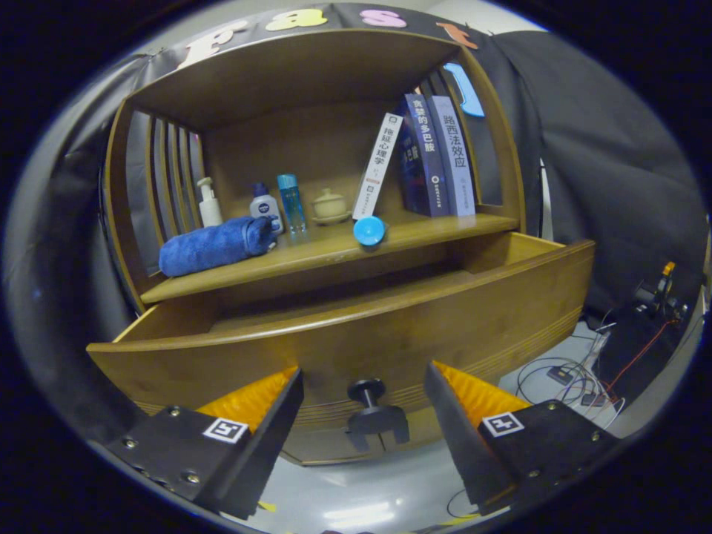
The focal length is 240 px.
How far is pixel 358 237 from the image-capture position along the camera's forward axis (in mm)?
244

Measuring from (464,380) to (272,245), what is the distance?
0.327m

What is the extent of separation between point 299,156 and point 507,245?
0.499 metres

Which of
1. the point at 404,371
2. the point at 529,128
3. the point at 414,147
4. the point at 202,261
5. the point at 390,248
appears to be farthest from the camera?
the point at 529,128

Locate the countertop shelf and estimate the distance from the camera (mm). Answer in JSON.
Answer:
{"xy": [329, 255], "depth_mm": 249}

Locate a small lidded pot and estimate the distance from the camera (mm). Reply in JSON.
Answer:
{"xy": [330, 205], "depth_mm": 468}

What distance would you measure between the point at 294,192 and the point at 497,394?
0.497 metres

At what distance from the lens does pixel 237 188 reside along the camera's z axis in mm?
519

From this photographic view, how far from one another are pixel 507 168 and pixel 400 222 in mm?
193

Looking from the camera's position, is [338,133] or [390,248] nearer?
[390,248]

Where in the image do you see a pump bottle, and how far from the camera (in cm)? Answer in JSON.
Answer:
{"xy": [208, 202], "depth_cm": 42.5}

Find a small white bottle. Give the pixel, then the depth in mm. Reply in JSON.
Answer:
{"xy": [266, 208], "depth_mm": 483}

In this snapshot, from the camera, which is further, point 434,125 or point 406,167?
point 406,167

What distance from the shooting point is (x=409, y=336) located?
0.138 metres

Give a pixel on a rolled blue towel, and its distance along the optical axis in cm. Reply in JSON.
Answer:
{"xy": [216, 245], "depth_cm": 28.4}

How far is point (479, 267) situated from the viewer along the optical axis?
0.371 m

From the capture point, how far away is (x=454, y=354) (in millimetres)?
147

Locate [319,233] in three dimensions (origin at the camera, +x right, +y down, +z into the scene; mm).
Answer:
(-63, -67, 411)

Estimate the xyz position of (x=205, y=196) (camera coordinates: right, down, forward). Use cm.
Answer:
(-31.9, -17.3, 42.3)

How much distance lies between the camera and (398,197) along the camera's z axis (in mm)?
573

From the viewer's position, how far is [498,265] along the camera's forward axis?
1.029ft

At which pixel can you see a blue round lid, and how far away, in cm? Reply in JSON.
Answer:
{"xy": [369, 231], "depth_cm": 24.3}

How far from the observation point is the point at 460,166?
1.075 ft
